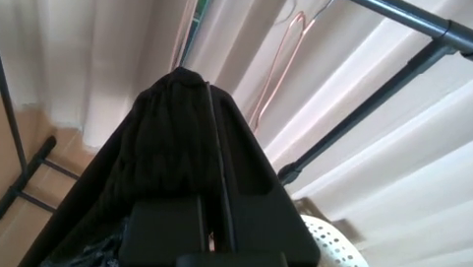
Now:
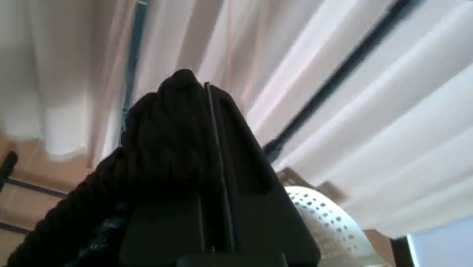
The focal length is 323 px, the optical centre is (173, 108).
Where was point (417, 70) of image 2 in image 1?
[446, 122]
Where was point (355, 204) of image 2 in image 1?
[369, 247]
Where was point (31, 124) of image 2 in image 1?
[74, 114]
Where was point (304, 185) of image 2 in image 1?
[320, 218]
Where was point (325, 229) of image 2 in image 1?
[336, 265]
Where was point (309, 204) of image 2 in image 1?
[322, 237]
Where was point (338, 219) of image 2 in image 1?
[350, 257]
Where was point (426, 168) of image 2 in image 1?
[448, 223]
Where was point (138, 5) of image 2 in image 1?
[191, 24]
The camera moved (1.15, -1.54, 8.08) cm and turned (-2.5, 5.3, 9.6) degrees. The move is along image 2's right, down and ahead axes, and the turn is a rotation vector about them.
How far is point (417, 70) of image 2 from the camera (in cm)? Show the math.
Match in image 1: (446, 122)
Lens distortion: too large to triangulate
Depth ~ 73.4 cm
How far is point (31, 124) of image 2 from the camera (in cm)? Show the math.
Match in image 1: (74, 114)
Lens distortion: small
Without the rotation = (74, 114) rotated by (2.5, -5.3, -9.6) degrees = (42, 119)
Parallax in x = 42 - 31 = 11 px
Pixels from centre = 42 - 173 = -131 px
Depth = (focal length * move right - pixels from centre * move ahead) / parallax = (323 * 1.15 - (-131) * 8.08) / 11 = (371.45 - (-1058.48)) / 11 = 1429.93 / 11 = 130.0 cm
